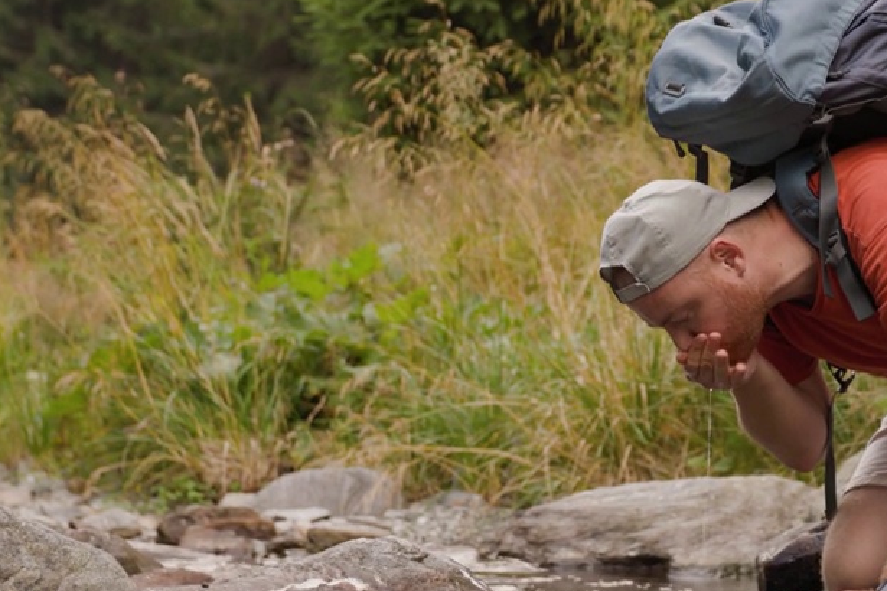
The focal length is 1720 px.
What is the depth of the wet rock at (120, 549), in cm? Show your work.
Opposite edges: (66, 530), (163, 566)
Real span ≈ 28.0 cm
Span in the image = sqrt((163 - 66)^2 + (566 - 530)^2) = 103 px
Depth = focal length * real span / span in the image = 1720 * 28.0 / 103 = 467.6 cm
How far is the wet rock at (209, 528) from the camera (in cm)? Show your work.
Opposite edges: (158, 523), (275, 533)
Real span ≈ 38.1 cm
Span in the image = sqrt((275 - 158)^2 + (533 - 523)^2) = 117 px
Depth = focal length * real span / span in the image = 1720 * 38.1 / 117 = 560.1 cm
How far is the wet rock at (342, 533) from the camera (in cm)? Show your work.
Opposite edges: (307, 549), (390, 530)
Real span ≈ 26.7 cm
Span in the image = sqrt((390 - 307)^2 + (549 - 530)^2) = 85 px
Depth = focal length * real span / span in the image = 1720 * 26.7 / 85 = 540.3 cm
